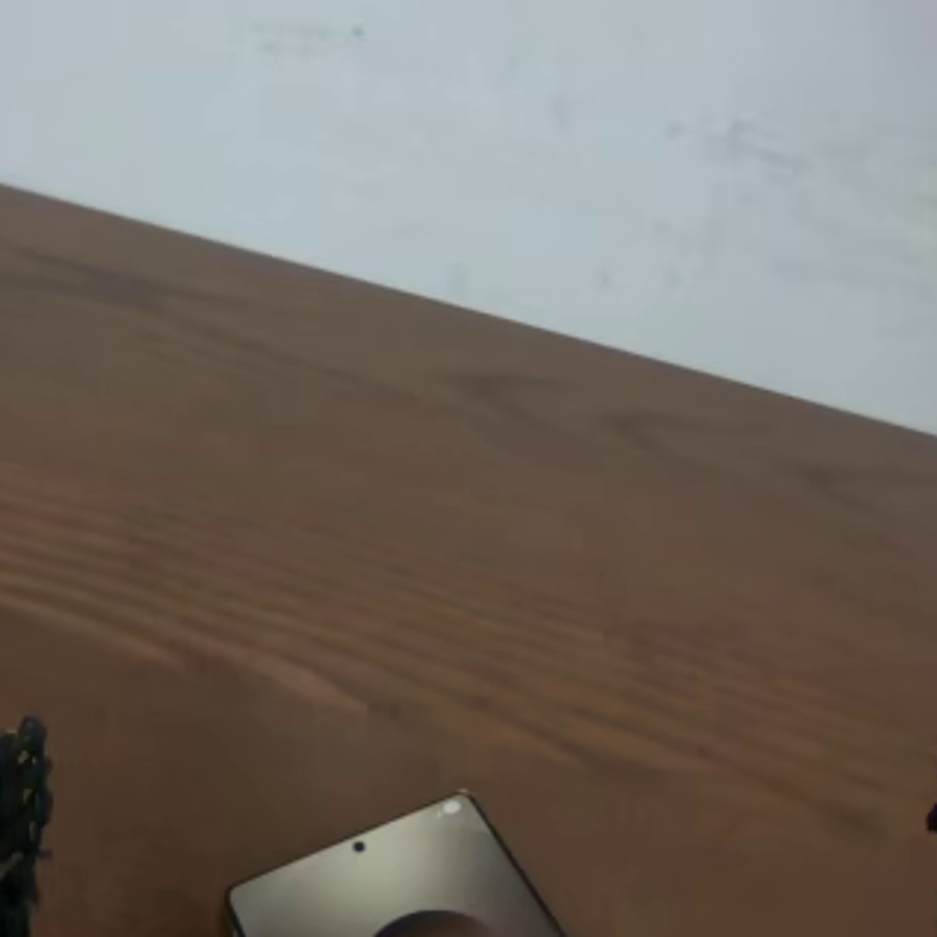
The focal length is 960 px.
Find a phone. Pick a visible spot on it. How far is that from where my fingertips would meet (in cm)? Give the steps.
Where the fingertips would meet: at (506, 796), depth ≈ 9.5 cm
Phone: at (406, 908), depth ≈ 25.1 cm
Forward = object depth - fingertip depth = 25.1 - 9.5 = 15.6 cm
Right of the fingertips ≈ -2.8 cm
Down from the fingertips ≈ 8.5 cm
Total distance = √(forward² + right² + down²) = √(15.6² + (-2.8)² + 8.5²) = 18.0 cm
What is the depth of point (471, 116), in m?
0.560
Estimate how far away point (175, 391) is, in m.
0.448
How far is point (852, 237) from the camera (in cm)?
58.5
